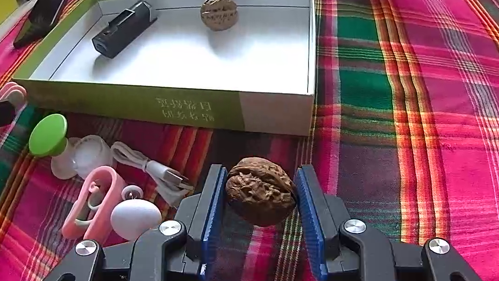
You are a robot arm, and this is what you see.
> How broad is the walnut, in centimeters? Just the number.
2.9
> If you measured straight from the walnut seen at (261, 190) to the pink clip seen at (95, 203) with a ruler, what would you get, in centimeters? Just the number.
9.8
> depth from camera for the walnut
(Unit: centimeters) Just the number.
10.3
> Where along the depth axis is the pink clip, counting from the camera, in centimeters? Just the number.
13.0
